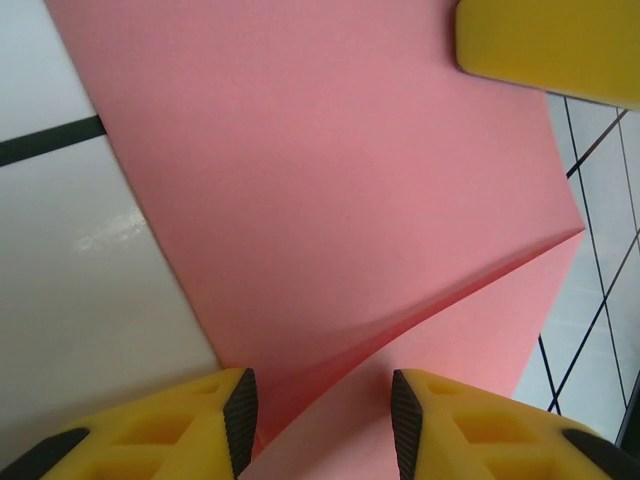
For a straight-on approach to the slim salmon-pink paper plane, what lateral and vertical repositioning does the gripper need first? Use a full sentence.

The planar move that aligns the end effector with the slim salmon-pink paper plane is 0.009 metres to the right and 0.032 metres up.

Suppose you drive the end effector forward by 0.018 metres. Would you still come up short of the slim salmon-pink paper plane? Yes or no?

yes

